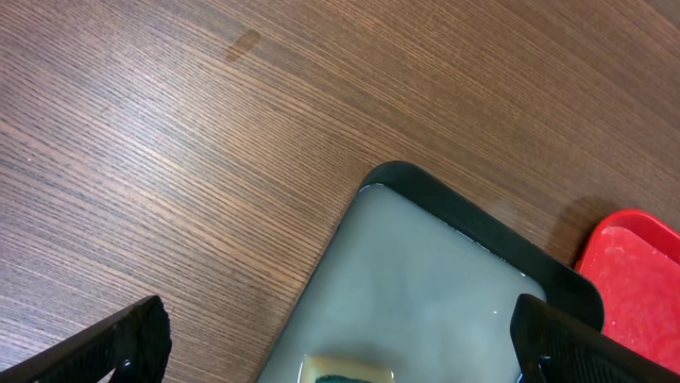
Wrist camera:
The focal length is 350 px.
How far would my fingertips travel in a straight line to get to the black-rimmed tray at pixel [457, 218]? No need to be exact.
about 16 cm
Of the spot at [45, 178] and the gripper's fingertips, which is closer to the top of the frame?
the spot at [45, 178]
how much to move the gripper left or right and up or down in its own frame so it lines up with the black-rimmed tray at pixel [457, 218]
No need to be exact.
8 cm right, 5 cm down
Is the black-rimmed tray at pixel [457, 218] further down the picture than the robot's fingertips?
no
